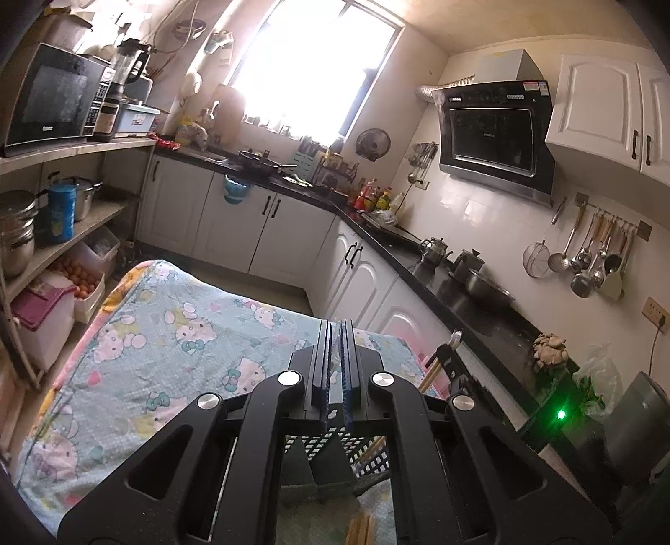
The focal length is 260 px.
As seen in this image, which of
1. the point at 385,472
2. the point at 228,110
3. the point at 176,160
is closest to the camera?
the point at 385,472

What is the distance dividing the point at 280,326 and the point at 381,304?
21.38 inches

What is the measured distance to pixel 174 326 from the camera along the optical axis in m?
0.42

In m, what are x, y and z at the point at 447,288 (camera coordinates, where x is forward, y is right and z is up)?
(0.909, 0.425, -0.078)

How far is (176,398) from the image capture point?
0.30m

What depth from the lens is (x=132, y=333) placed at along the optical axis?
0.34 m

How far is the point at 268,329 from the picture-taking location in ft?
1.82

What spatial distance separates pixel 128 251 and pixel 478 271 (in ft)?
6.02

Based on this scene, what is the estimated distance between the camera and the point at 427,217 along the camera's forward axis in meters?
1.70

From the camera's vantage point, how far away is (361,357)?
3.88 inches

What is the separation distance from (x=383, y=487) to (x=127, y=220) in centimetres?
175.5

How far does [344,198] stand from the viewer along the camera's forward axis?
192.9 cm

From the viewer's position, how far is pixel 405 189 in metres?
2.01

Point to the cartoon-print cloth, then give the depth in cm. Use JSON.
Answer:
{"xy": [167, 335], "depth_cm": 39.2}

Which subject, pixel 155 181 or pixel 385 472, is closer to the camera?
pixel 385 472

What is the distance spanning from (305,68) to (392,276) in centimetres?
192.4

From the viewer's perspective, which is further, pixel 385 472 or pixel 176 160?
pixel 176 160

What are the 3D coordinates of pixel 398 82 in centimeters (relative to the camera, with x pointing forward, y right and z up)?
(185.4, 57.8, 167.4)
